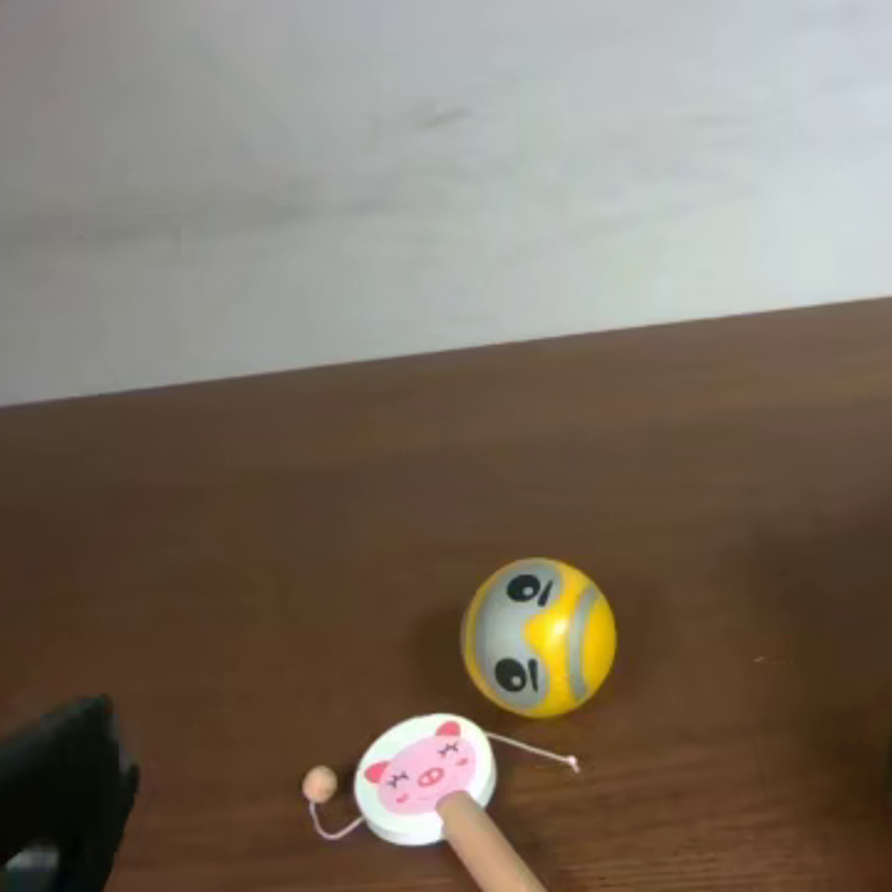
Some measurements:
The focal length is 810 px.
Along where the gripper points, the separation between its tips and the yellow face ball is 15.6 centimetres.
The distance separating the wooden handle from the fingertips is 18.3 centimetres.
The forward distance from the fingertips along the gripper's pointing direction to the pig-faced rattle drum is 13.0 centimetres.
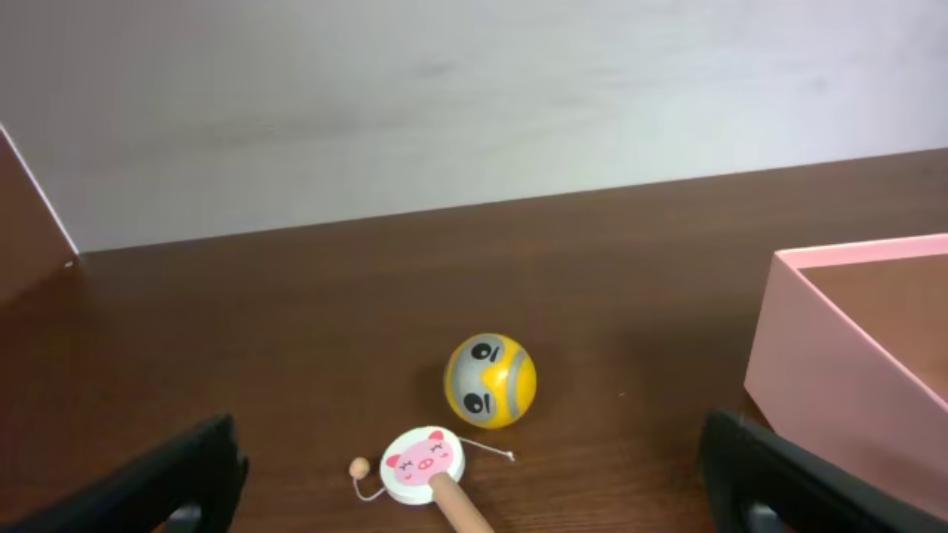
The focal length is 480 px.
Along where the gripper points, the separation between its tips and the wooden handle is 10.0 centimetres.
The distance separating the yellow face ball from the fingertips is 18.8 centimetres.
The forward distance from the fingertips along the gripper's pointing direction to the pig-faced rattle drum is 13.4 centimetres.
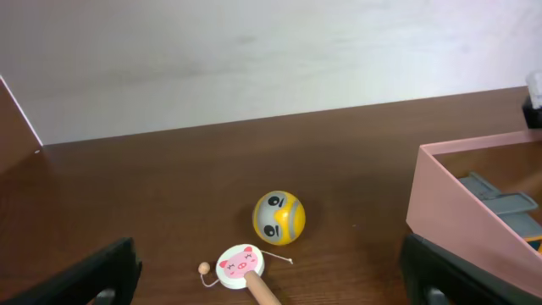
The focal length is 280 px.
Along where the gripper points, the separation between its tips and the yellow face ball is 15.6 centimetres.
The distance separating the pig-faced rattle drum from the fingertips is 20.5 centimetres.
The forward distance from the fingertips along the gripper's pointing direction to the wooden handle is 10.7 centimetres.
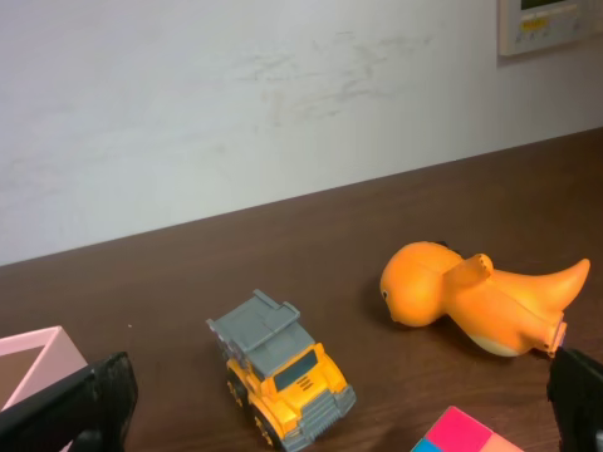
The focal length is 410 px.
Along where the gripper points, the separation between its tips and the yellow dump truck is 11.9 centimetres.
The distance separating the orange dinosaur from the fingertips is 20.9 centimetres.
